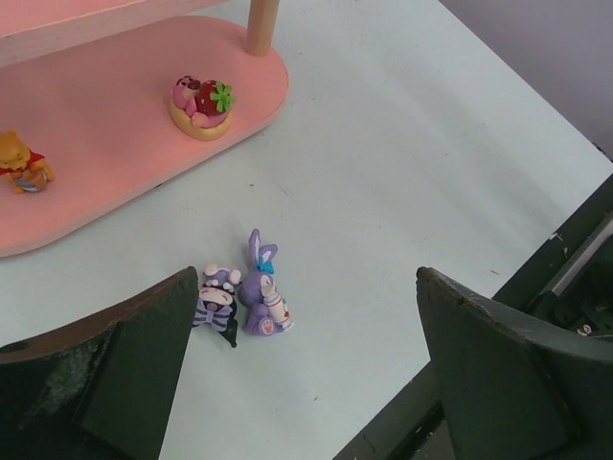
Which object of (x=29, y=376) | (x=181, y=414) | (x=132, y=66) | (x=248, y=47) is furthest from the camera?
(x=248, y=47)

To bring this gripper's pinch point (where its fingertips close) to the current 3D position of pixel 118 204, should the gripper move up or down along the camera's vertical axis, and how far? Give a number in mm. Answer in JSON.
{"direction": "up", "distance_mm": 43}

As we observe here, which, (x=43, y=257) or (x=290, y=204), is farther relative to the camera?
(x=290, y=204)

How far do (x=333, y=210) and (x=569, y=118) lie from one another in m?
0.538

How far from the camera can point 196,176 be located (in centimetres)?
37.9

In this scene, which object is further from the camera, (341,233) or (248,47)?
(248,47)

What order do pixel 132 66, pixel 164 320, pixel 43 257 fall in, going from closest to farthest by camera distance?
1. pixel 164 320
2. pixel 43 257
3. pixel 132 66

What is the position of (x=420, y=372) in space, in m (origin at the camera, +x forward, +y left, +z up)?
(0.351, -0.105, -0.131)

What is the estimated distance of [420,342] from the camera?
1.189 feet

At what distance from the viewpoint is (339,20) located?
1.849 ft

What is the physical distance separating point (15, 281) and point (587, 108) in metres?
0.827

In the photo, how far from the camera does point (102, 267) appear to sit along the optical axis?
0.316 m

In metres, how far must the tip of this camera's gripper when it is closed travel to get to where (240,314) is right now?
0.196

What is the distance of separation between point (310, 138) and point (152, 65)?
18.6 centimetres

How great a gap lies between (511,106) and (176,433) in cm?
62.0

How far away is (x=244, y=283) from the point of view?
318 mm

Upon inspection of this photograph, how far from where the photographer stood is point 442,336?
120 millimetres

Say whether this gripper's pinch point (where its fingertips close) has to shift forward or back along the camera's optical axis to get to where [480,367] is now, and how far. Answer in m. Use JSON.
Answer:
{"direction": "back", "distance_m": 0.056}

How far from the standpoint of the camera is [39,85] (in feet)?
1.135

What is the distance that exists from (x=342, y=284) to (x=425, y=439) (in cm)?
15.3

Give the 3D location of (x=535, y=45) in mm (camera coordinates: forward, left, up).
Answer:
(650, -397, 329)

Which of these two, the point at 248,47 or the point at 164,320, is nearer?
the point at 164,320

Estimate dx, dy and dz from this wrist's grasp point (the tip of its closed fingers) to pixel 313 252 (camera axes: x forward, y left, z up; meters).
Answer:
(0.226, -0.006, -0.002)

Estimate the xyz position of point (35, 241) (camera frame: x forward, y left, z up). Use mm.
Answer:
(294, 217, -7)

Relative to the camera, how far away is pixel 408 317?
14.62 inches

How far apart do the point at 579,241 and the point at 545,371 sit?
53.0 cm

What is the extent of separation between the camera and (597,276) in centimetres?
43.5
